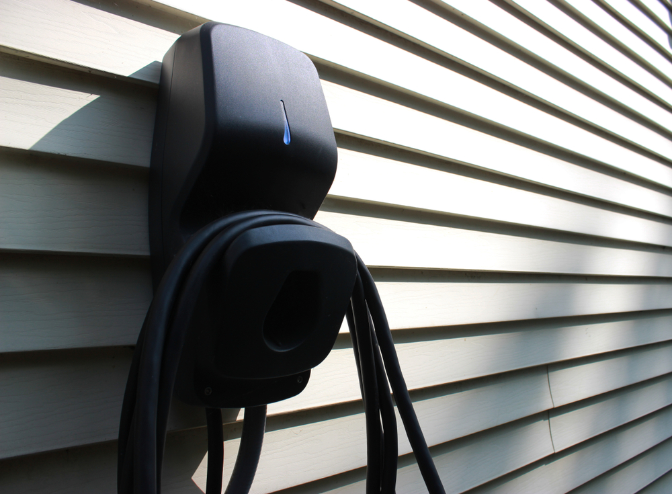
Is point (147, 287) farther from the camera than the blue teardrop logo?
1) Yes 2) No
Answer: 1
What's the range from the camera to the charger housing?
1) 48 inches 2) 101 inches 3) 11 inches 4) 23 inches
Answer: 4
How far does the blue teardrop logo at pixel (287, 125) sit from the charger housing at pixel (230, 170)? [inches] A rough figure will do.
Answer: 3 inches
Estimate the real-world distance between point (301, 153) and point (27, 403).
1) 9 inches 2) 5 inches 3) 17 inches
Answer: 3
